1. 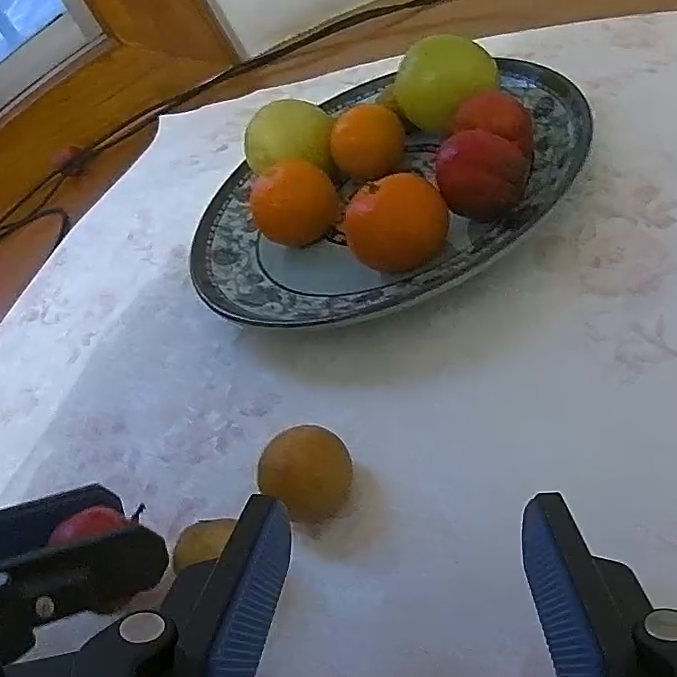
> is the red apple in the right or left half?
Right.
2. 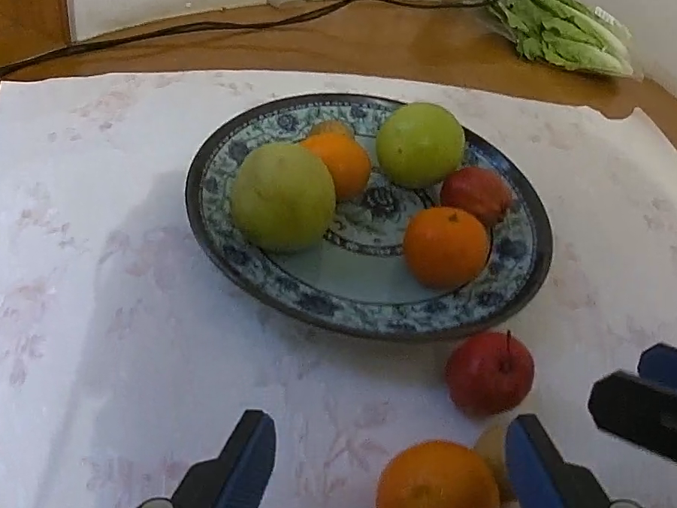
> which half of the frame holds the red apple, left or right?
Right.
